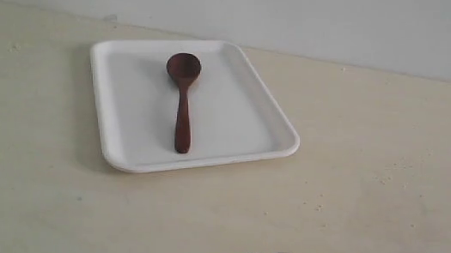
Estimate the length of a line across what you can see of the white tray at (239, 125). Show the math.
Physical size ≈ 19.9 cm
Opposite edges: (97, 109), (268, 91)
Size in pixels = √((268 - 97)² + (109 - 91)²) = 172 px
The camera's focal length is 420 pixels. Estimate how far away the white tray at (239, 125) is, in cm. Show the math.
Depth = focal length · physical size / size in pixels = 420 · 19.9 / 172 = 48.6 cm
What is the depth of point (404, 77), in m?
0.657
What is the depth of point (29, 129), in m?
0.414
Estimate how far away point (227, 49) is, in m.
0.609
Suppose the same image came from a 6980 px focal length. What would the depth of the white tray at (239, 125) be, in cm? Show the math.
Depth = focal length · physical size / size in pixels = 6980 · 19.9 / 172 = 807.6 cm
